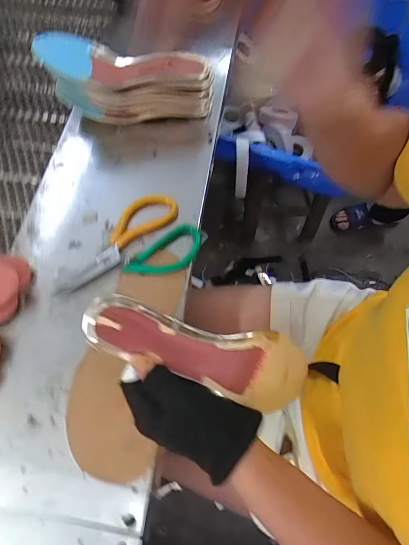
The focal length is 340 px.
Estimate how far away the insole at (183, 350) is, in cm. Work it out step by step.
Opposite edges: (85, 310), (304, 383)
True span ≈ 20.6 cm
Span in pixels = √((304 - 85)² + (383 - 310)²) = 231 px
Distance from the camera = focal length × true span / span in pixels = 340 × 20.6 / 231 = 30.3 cm
